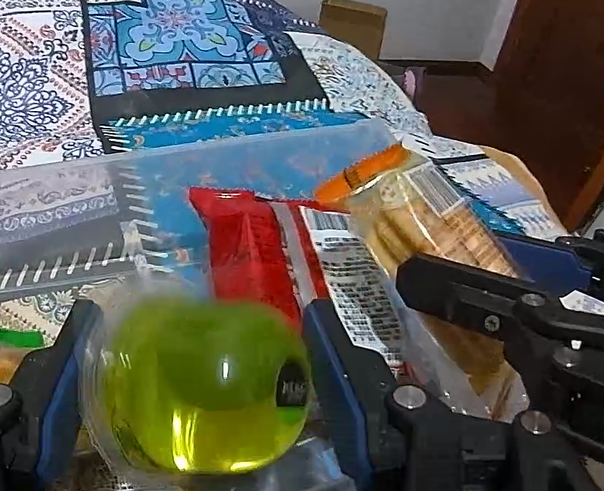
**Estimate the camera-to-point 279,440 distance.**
Close to 0.094 metres.

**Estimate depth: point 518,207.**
It's 0.352 metres away.

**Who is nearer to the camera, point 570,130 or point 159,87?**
Point 159,87 sits closer.

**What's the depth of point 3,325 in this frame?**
Estimated at 0.189 metres.

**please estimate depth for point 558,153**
Roughly 1.735 metres from the viewpoint.

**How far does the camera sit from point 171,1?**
0.423 metres.

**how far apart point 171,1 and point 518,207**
0.407 metres

